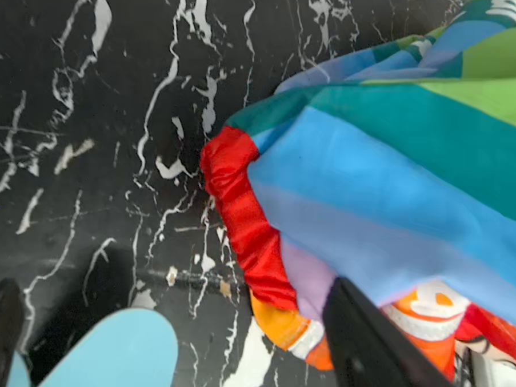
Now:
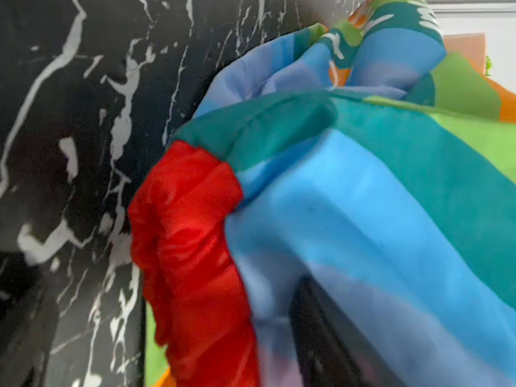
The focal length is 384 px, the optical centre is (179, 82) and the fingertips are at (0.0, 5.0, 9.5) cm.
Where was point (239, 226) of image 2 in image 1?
[255, 168]
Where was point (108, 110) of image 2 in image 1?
[198, 104]
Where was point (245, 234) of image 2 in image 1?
[258, 172]
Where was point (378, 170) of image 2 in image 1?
[345, 128]
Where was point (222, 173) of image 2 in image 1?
[244, 139]
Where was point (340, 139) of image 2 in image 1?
[313, 113]
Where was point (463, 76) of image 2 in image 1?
[505, 48]
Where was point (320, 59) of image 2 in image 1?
[398, 62]
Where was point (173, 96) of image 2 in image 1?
[245, 97]
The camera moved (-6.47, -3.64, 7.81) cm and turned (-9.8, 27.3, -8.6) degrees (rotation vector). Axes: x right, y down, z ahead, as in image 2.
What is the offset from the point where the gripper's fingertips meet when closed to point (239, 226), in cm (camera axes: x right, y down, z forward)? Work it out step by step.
Same point in image 1: (255, 168)
Lens distortion: small
Corrected for the turn = (255, 168) rotated by (9.8, -27.3, 8.6) degrees = (60, 98)
Shift in x = 60 - 239 = -179 px
Pixels from centre = 60 - 179 = -119 px
Depth = (focal length · move right - pixels from centre · move ahead) / shift = (384 · (-6.47) - (-119) · 7.81) / (-179) = (-2484.48 - (-929.39)) / (-179) = -1555.09 / (-179) = 8.7 cm
Right of the camera ≈ 1.4 cm
Down from the camera ≈ 3.0 cm
Offset = (right, down, depth) - fingertips = (1.4, 3.0, 8.7) - (0.0, 5.0, 9.5) = (1.4, -2.0, -0.8) cm
Would the fingertips close on that exact spot? no
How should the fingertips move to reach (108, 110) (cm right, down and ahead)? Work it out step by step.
Same point in image 1: (198, 104)
Lens distortion: small
Corrected for the turn = (198, 104) rotated by (9.8, -27.3, 8.6) degrees = (5, 24)
Shift in x = 5 - 108 = -103 px
Pixels from centre = 5 - 179 = -174 px
Depth = (focal length · move right - pixels from centre · move ahead) / shift = (384 · (-6.47) - (-174) · 7.81) / (-103) = (-2484.48 - (-1358.94)) / (-103) = -1125.54 / (-103) = 10.9 cm
Right of the camera = (x - centre x) · depth / focal length = (108 - 179) · 10.9 / 384 = -2.0 cm
Down from the camera = (y - centre y) · depth / focal length = (110 - 82) · 10.9 / 384 = 0.8 cm
Offset = (right, down, depth) - fingertips = (-2.0, 0.8, 10.9) - (0.0, 5.0, 9.5) = (-2.0, -4.2, 1.4) cm
Would the fingertips close on that exact spot? no
